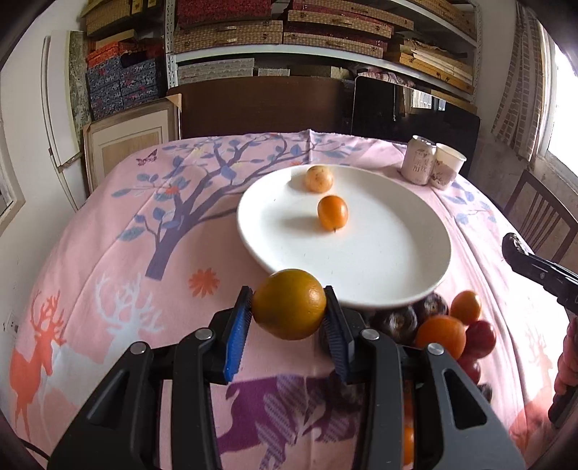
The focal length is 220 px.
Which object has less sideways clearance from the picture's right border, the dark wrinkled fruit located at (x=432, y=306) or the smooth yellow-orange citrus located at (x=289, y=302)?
The dark wrinkled fruit
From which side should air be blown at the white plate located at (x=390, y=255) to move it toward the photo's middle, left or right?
Right
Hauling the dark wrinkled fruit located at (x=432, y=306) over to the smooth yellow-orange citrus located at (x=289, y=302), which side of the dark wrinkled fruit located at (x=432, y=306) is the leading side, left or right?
Left
